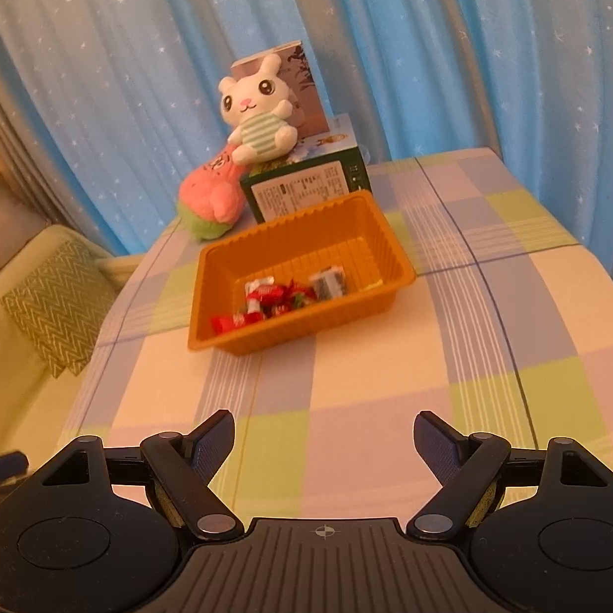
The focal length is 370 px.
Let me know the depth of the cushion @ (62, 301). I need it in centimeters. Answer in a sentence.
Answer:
The depth of the cushion @ (62, 301) is 109.2 cm.
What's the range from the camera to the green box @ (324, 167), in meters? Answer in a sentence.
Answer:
The green box @ (324, 167) appears at a camera distance of 0.550 m.
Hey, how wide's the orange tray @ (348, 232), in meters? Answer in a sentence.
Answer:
The orange tray @ (348, 232) has a width of 0.274 m.
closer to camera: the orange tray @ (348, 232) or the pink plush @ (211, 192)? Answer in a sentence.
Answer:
Weighing the orange tray @ (348, 232) against the pink plush @ (211, 192) for camera distance, the nearer is the orange tray.
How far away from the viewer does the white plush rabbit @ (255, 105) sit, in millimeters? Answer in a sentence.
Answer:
Along the camera's viewing axis, the white plush rabbit @ (255, 105) is 513 mm out.
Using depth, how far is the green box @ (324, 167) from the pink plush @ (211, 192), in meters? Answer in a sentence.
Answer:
As the crow flies, the green box @ (324, 167) to the pink plush @ (211, 192) is 0.234 m.
